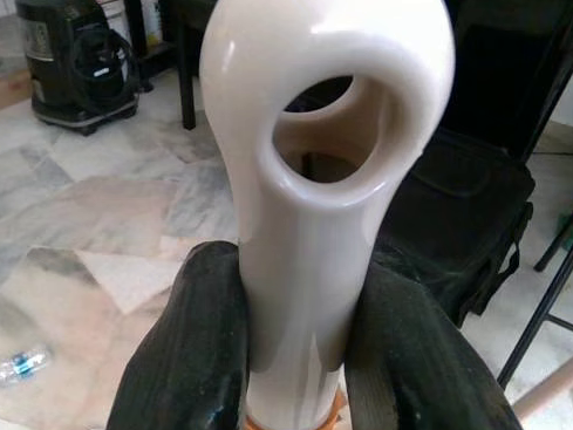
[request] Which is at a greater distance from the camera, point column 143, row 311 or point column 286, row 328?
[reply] point column 143, row 311
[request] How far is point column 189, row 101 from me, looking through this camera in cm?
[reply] 157.6
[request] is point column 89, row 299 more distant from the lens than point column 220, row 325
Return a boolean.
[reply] True
